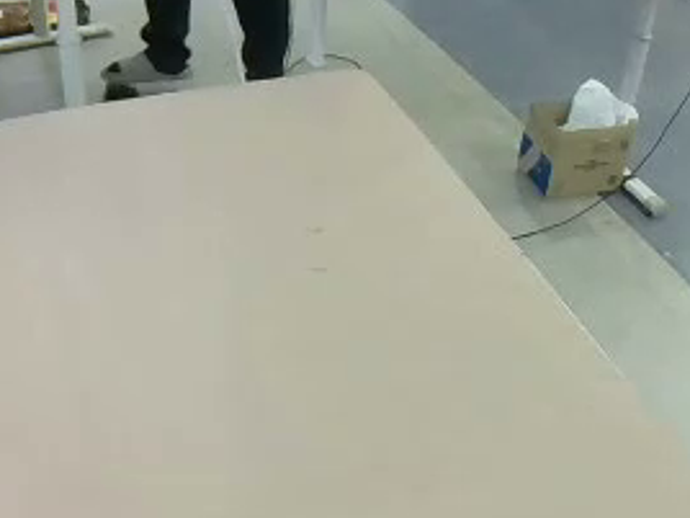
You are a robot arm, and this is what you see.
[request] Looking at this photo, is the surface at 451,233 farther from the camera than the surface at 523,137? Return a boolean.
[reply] false
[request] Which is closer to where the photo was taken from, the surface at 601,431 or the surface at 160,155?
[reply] the surface at 601,431
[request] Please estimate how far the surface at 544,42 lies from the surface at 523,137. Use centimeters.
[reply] 79 cm
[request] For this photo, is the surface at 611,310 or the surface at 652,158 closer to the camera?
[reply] the surface at 611,310
